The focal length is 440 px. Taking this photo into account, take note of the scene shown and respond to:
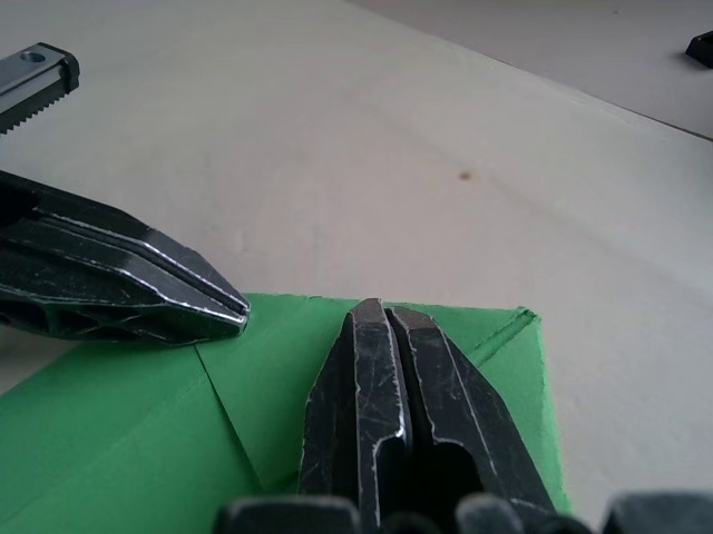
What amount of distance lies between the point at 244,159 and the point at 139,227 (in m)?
0.062

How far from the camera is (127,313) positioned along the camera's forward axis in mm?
96

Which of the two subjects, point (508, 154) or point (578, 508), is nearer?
point (578, 508)

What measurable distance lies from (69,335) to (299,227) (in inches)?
2.61

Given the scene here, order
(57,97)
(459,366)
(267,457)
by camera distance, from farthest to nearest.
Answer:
(57,97) > (267,457) > (459,366)

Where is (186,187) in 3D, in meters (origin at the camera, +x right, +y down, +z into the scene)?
(-0.060, -0.027, 0.152)

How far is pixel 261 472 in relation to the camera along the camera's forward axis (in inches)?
3.58

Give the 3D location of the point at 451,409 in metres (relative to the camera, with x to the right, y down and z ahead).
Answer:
(0.014, 0.021, 0.063)

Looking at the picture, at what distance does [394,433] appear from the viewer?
0.190 feet

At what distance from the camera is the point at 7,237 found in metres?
0.090

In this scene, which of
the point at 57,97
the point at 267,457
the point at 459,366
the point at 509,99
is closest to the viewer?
the point at 459,366

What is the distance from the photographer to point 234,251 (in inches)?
5.19

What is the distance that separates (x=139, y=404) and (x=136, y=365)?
1.0cm

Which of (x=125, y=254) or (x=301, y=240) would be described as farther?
(x=301, y=240)

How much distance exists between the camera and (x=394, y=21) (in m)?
0.197

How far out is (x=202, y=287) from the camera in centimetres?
10.6

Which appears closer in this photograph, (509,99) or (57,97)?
(57,97)

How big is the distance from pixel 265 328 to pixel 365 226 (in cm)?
4.3

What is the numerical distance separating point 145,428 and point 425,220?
0.300ft

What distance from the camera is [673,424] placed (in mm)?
87

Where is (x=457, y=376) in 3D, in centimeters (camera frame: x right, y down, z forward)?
(1.6, 1.8, 6.9)

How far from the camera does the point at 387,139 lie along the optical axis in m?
0.154
